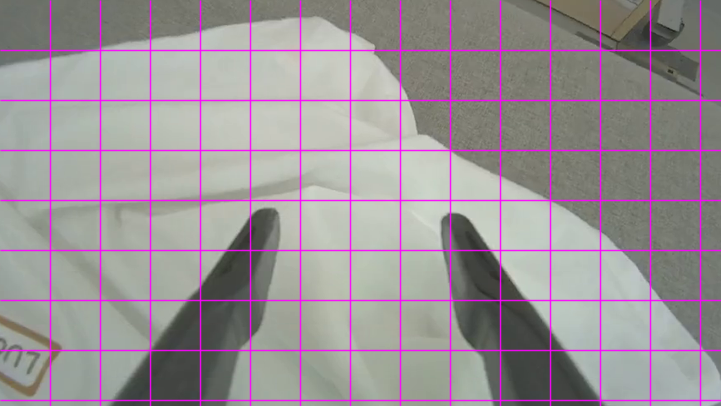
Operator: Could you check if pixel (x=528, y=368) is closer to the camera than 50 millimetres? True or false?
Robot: False
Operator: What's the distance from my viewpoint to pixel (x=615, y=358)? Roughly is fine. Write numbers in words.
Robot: One hundred eighty-five millimetres
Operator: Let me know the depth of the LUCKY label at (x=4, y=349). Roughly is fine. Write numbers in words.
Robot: One hundred sixty-three millimetres
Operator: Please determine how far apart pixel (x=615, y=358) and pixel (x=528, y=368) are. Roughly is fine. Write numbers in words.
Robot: One hundred forty-nine millimetres
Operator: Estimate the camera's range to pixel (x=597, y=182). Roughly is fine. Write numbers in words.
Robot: Two hundred twenty-one millimetres
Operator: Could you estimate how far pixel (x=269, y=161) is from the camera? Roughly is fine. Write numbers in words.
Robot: One hundred eighty-one millimetres
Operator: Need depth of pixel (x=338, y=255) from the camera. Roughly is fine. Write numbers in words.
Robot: One hundred seventy-one millimetres
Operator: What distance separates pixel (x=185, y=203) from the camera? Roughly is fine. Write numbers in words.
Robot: One hundred eighty-four millimetres
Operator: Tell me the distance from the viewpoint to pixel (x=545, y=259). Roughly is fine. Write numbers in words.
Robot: One hundred ninety-two millimetres
